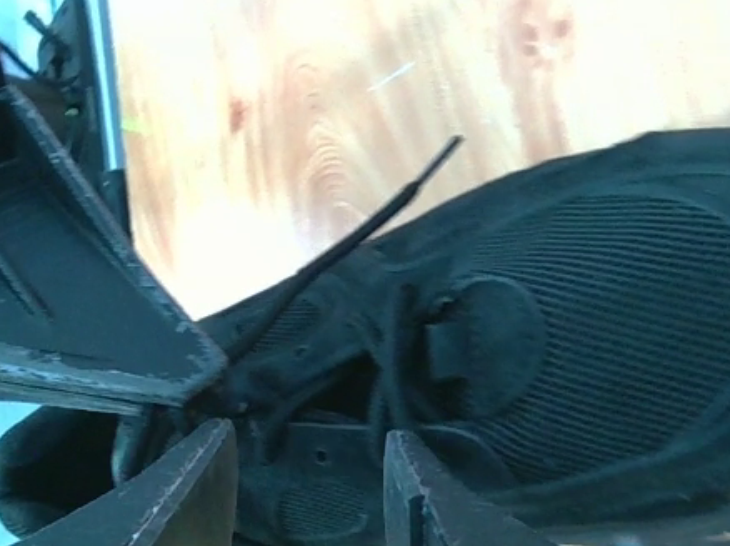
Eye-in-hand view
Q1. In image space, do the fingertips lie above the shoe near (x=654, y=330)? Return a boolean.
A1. false

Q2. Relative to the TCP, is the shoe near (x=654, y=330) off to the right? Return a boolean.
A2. true

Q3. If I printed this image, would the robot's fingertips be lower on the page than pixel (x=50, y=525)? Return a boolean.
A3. false

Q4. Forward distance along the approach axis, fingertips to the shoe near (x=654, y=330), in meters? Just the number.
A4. 0.005

